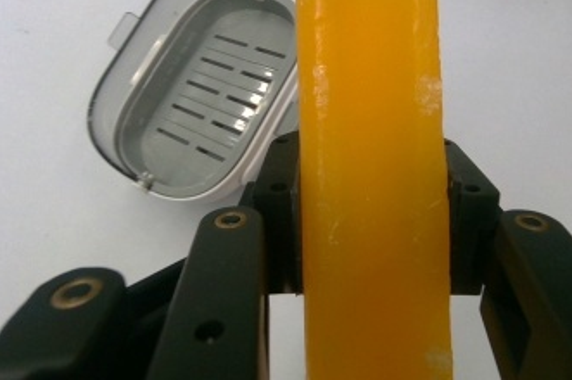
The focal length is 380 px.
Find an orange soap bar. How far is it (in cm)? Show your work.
Position in the image: (372, 151)
Opposite edges: (302, 174), (447, 170)
Size in pixels = √((447 − 302)² + (174 − 170)²) = 145 px
Physical size ≈ 3.3 cm
Distance from the camera = focal length × physical size ÷ size in pixels = 380 × 3.3 ÷ 145 = 8.6 cm
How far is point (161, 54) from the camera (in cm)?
21.3
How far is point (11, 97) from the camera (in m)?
0.247
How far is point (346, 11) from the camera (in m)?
0.084
